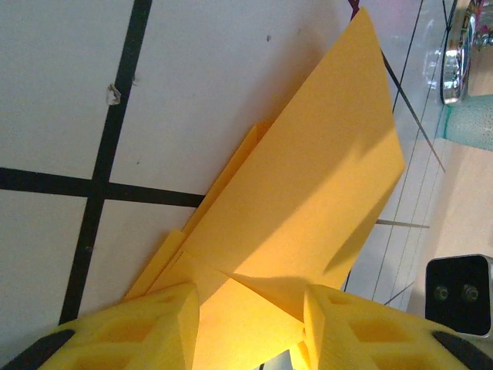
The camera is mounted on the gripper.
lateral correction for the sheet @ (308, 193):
right: 2.4 centimetres
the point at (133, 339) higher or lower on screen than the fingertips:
lower
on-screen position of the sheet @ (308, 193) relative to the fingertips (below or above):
above
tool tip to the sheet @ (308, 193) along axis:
4.2 centimetres
